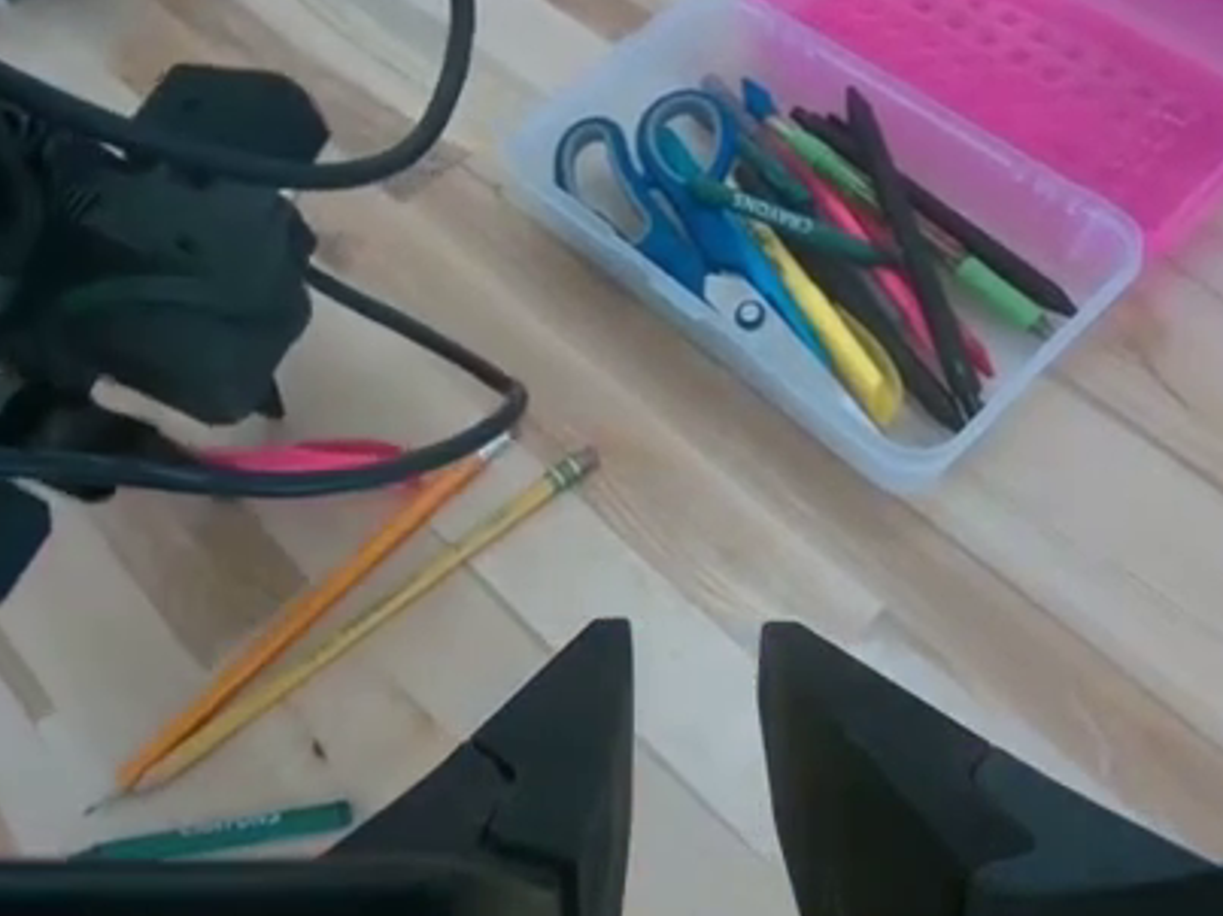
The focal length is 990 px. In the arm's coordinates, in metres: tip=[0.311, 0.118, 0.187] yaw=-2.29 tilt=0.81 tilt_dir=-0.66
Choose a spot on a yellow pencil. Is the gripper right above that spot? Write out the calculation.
Yellow pencil: pixel (562, 477)
Going straight down, the gripper lands at: (680, 849)
Offset right in the image ≈ -0.037 m
Offset up in the image ≈ 0.129 m
Image right, in the arm's axes = (cos(yaw), sin(yaw)) = (cos(-2.29), sin(-2.29)) = (-0.659, -0.752)
Image up, in the arm's axes = (-sin(yaw), cos(yaw)) = (0.752, -0.659)
Move = offset right × image right + offset up × image up = -0.037 × (-0.659, -0.752) + 0.129 × (0.752, -0.659) = (0.121, -0.057) m
Goal = tip + move = (0.311, 0.118) + (0.121, -0.057) = (0.432, 0.061) m
Length of the move = √(0.121² + (-0.057)²) = 0.134 m
Lined up (within 0.02 m)? 0.134 ≥ 0.02, so no
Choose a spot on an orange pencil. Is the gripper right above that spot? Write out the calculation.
Orange pencil: pixel (301, 617)
Going straight down, the gripper lands at: (680, 849)
Offset right in the image ≈ -0.127 m
Offset up in the image ≈ 0.077 m
Image right, in the arm's axes = (cos(yaw), sin(yaw)) = (cos(-2.29), sin(-2.29)) = (-0.659, -0.752)
Image up, in the arm's axes = (-sin(yaw), cos(yaw)) = (0.752, -0.659)
Move = offset right × image right + offset up × image up = -0.127 × (-0.659, -0.752) + 0.077 × (0.752, -0.659) = (0.142, 0.045) m
Goal = tip + move = (0.311, 0.118) + (0.142, 0.045) = (0.453, 0.163) m
Length of the move = √(0.142² + 0.045²) = 0.149 m
Lined up (within 0.02 m)? 0.149 ≥ 0.02, so no
